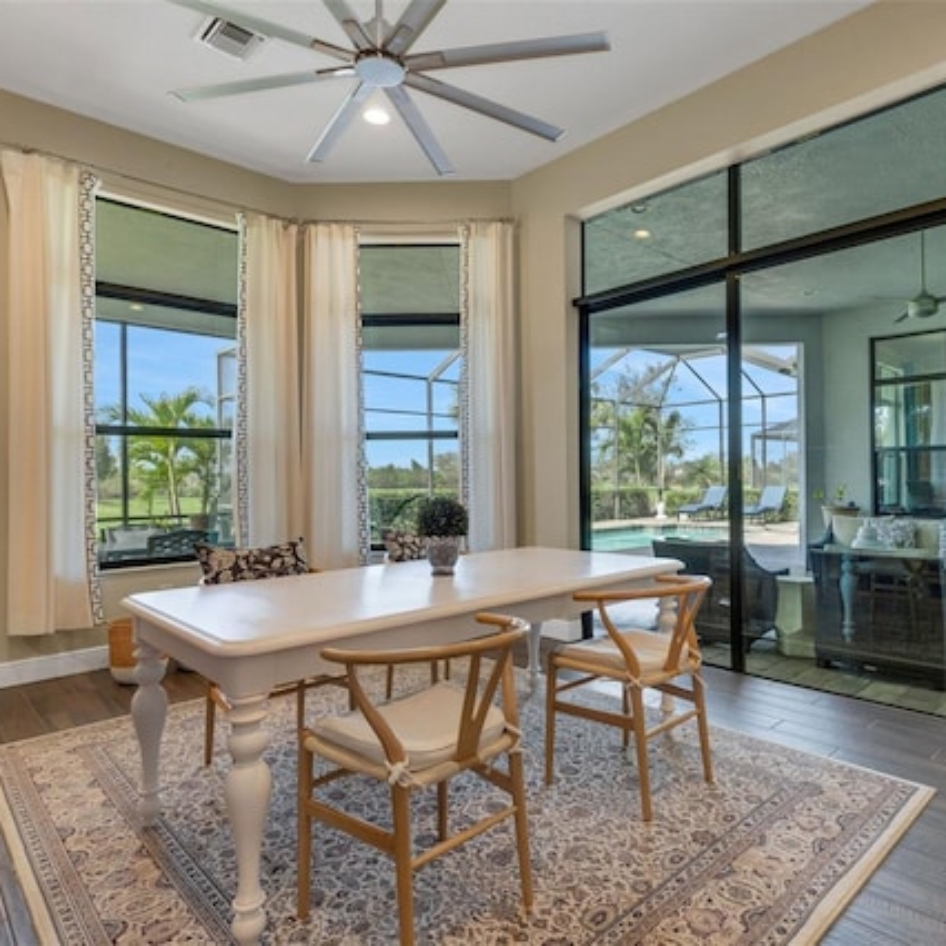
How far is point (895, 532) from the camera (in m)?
3.312
